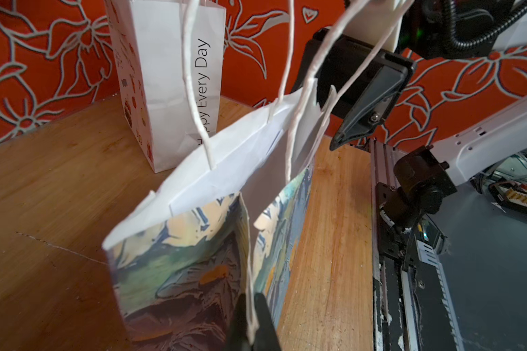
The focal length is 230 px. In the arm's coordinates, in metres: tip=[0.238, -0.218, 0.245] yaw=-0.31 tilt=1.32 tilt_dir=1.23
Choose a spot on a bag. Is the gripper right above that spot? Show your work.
Bag: pixel (144, 4)
Where the gripper would land: (251, 304)
Error right in the image ≈ -0.147 m
Error up in the image ≈ 0.317 m
Image right, in the arm's axes = (cos(yaw), sin(yaw)) = (cos(-0.31), sin(-0.31)) = (0.952, -0.305)
Image up, in the arm's axes = (-sin(yaw), cos(yaw)) = (0.305, 0.952)
Move = error right · image right + error up · image up = -0.147 · (0.952, -0.305) + 0.317 · (0.305, 0.952) = (-0.043, 0.347) m
New position = tip + move = (0.238, -0.218) + (-0.043, 0.347) = (0.195, 0.129) m
Distance to move = √((-0.043)² + 0.347²) = 0.350 m
Lined up (within 0.02 m)? 0.350 ≥ 0.02, so no
